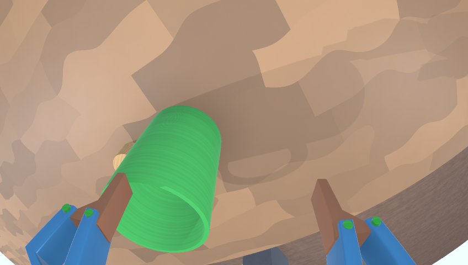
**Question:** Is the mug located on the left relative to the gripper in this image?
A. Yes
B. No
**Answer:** A

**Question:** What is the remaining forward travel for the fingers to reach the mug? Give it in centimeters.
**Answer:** 1.7 centimetres

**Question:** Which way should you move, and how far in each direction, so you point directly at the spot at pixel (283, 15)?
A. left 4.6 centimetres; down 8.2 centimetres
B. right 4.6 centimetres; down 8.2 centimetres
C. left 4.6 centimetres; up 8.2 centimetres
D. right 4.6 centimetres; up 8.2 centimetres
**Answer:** D

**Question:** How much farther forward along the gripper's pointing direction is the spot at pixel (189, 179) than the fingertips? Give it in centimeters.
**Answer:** 1.6 centimetres

